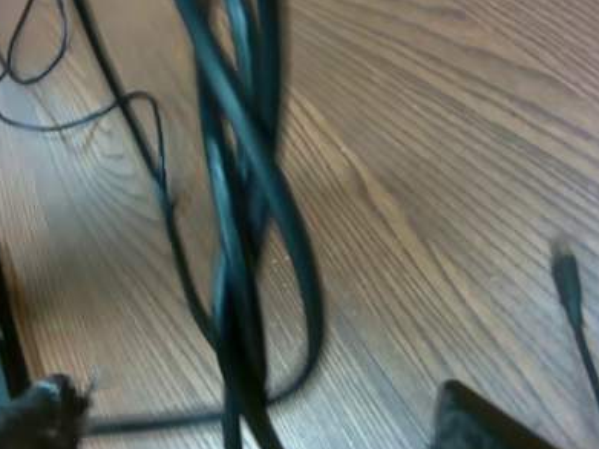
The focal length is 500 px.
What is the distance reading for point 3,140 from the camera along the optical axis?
0.59m

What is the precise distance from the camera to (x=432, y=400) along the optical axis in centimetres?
29.3

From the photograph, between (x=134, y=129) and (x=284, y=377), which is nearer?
(x=284, y=377)

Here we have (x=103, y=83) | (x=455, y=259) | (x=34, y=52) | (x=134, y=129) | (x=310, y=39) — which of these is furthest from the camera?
(x=34, y=52)

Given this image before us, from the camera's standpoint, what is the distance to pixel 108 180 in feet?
1.57

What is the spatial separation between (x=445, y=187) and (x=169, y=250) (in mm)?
228

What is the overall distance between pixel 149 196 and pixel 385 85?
22.7 cm

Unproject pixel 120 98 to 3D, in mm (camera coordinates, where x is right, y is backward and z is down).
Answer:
(-185, -499, -129)

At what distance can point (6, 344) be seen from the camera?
18.22 inches

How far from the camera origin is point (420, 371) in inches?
11.84

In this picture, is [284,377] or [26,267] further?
[26,267]

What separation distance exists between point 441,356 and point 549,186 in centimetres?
11.6

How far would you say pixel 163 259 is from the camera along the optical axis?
41.8 cm

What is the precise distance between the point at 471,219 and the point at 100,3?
1.616ft

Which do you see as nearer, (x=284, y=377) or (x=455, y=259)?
(x=455, y=259)

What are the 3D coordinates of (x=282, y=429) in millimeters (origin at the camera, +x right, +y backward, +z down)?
(-12, -330, 136)

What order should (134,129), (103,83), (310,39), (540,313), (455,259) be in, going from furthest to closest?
1. (103,83)
2. (134,129)
3. (310,39)
4. (455,259)
5. (540,313)

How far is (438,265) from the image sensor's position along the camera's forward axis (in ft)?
1.02

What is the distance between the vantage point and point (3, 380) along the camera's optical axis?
0.43m

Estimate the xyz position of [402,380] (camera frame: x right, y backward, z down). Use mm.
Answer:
(61, -304, 94)

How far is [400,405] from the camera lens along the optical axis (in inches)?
11.86

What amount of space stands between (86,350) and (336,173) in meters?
0.27

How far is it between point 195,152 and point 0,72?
396 millimetres
